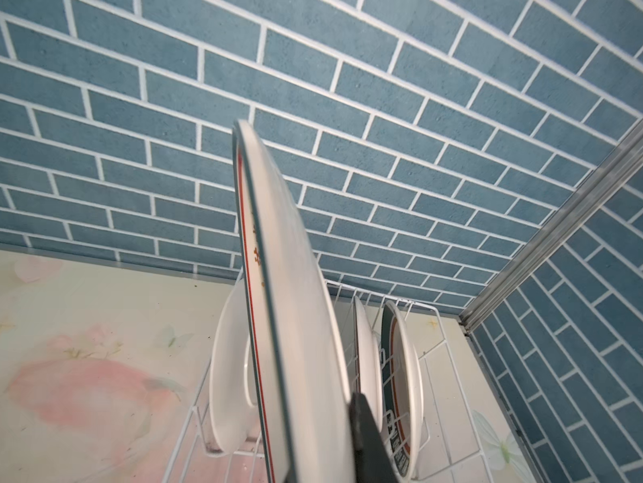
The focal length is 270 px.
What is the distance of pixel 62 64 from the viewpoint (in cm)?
33.4

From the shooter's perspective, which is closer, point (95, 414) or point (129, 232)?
point (95, 414)

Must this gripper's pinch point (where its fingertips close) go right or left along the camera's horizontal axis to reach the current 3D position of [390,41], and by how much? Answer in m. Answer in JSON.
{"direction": "right", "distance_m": 0.080}

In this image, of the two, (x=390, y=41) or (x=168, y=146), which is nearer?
(x=390, y=41)

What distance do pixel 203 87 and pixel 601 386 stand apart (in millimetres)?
721

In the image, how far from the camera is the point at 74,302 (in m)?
0.414

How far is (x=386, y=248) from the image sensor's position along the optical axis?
532mm

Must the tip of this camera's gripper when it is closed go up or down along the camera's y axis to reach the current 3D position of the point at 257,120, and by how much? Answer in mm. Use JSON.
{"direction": "up", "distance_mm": 206}

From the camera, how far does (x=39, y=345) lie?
36.3 cm

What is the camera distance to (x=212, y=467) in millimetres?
319

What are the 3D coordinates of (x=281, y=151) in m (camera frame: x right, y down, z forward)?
(-0.057, -0.122, 0.407)

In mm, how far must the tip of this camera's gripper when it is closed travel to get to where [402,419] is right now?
255

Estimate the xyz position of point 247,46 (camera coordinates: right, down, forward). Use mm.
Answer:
(-85, -212, 330)

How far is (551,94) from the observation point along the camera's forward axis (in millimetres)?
380

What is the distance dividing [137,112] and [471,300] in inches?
28.73

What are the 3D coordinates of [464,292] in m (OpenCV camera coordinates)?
(0.346, 0.115, 0.631)

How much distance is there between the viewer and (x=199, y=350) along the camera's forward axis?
413mm

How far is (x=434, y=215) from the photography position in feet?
1.610

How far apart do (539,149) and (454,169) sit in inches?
5.44

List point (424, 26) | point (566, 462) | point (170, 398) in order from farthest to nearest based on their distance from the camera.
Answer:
point (566, 462) → point (170, 398) → point (424, 26)

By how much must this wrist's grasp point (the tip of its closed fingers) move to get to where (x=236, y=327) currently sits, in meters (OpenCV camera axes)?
(-0.092, 0.030, 0.192)

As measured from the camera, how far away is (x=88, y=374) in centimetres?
35.4

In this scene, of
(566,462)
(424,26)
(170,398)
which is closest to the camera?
(424,26)

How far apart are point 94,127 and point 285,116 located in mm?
245

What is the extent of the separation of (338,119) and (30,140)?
1.319 ft

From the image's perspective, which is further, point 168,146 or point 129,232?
point 129,232

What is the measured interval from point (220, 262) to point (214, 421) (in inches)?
12.40
